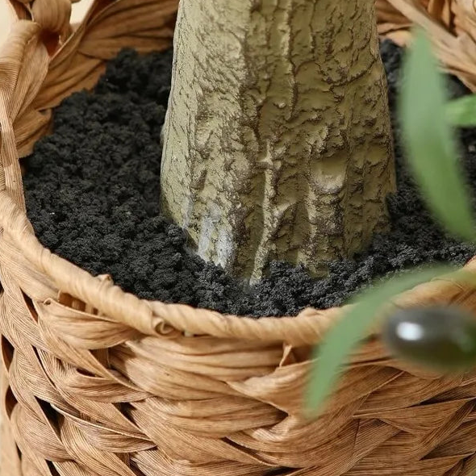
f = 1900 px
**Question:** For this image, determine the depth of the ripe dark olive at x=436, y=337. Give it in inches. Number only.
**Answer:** 17

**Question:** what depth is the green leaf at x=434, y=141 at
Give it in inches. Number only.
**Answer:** 17

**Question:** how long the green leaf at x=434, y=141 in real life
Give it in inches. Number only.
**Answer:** 2

